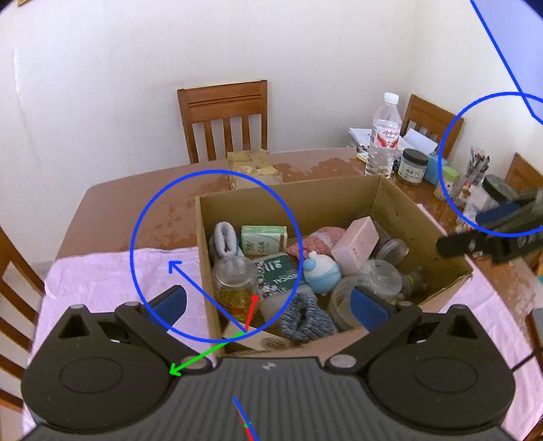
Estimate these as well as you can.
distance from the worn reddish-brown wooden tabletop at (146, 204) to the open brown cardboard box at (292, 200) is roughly 31.3 cm
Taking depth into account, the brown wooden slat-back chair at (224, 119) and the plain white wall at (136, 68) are 45.1 cm apart.
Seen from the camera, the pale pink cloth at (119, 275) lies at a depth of 33.1 cm.
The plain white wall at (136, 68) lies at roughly 76.3 cm from the camera.
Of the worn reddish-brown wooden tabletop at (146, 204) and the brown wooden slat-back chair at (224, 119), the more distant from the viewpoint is the brown wooden slat-back chair.
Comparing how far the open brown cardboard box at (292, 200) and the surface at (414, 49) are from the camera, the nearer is the open brown cardboard box at (292, 200).
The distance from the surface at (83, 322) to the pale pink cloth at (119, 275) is 31.0 cm.
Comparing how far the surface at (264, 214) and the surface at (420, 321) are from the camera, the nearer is the surface at (420, 321).
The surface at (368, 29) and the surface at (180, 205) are 125.2 cm apart.
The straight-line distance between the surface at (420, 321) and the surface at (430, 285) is 27.0 cm.
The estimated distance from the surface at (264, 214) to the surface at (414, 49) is 145.8 cm.
